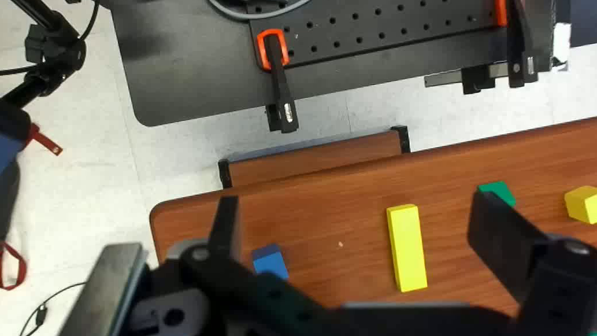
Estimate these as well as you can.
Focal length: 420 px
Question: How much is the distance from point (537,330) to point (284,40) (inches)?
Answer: 16.2

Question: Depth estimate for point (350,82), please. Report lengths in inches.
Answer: 19.2

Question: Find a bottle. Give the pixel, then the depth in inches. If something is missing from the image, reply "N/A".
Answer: N/A

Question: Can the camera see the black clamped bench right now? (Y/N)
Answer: Y.

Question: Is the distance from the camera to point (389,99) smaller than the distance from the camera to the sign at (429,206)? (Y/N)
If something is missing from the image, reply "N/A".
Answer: N/A

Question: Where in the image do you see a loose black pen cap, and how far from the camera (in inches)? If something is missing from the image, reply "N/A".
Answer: N/A

